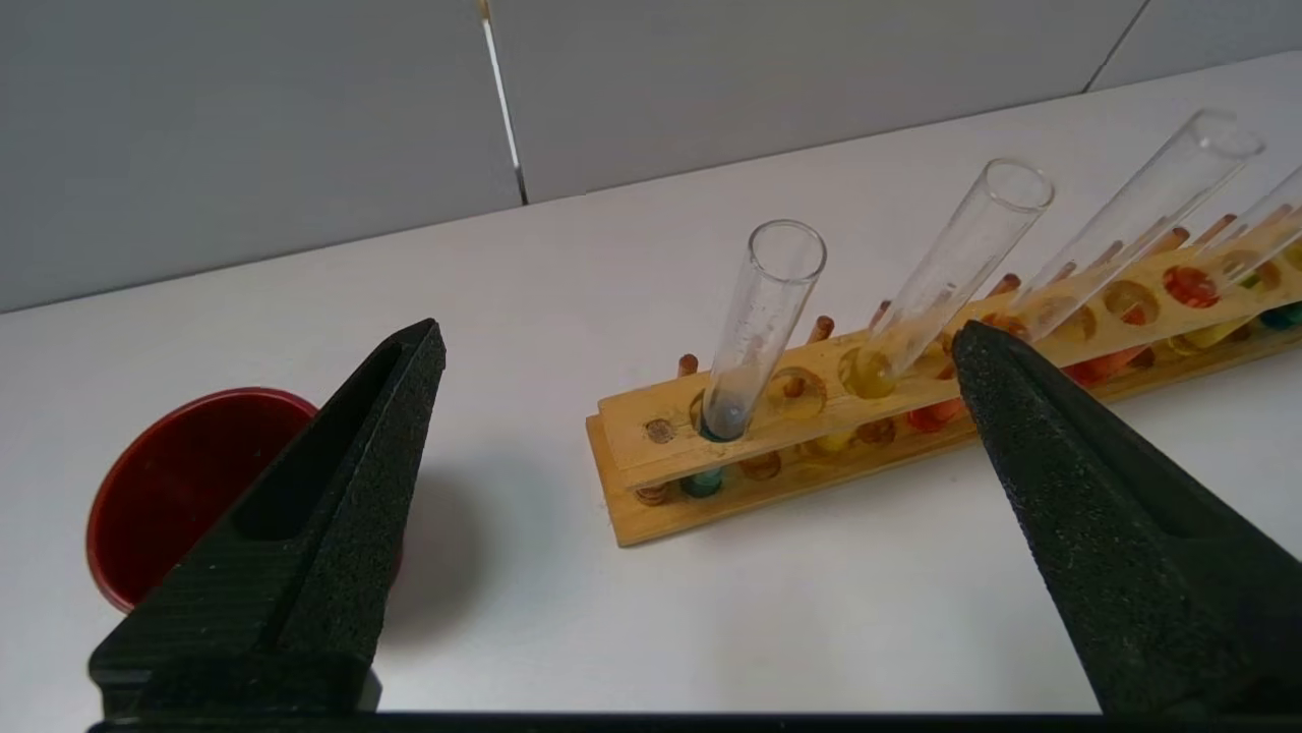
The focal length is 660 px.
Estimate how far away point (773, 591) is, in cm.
29.8
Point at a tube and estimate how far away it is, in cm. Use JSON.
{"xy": [1010, 194], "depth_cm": 17.1}
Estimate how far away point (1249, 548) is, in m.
0.072
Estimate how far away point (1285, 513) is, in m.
0.320
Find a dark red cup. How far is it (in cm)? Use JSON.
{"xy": [196, 459], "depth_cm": 25.2}
